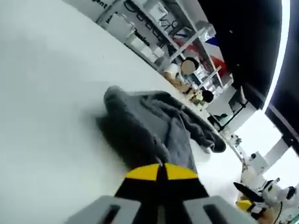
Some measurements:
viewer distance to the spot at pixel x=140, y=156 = 0.187 m.
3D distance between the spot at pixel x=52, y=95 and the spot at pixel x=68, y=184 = 0.114 m.
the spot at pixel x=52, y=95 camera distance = 0.147 m.
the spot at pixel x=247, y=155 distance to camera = 4.449 m.
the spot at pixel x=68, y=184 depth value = 0.094 m.
